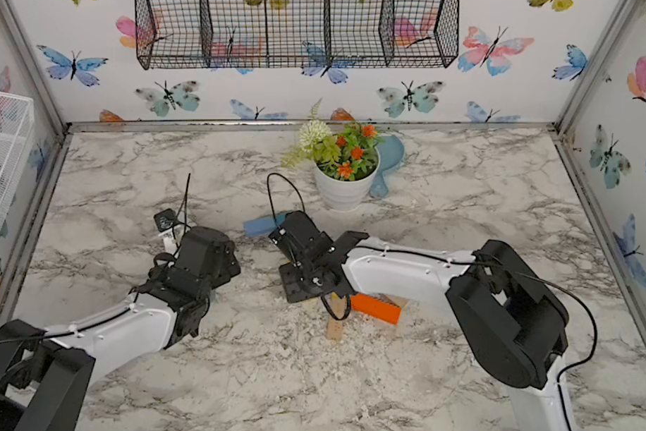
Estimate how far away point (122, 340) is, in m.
0.547
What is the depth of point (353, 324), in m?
0.935
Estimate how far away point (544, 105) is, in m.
1.237
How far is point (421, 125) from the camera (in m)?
1.273
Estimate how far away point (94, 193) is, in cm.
111.6
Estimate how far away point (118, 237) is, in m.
1.052
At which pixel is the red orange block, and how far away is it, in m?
(391, 313), 0.938 m
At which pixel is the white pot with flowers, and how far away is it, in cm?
(347, 158), 99.3 cm
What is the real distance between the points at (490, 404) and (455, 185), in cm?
45.2
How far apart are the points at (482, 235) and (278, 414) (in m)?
0.529
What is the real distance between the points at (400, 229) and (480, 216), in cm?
17.2
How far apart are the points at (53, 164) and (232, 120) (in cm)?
42.6
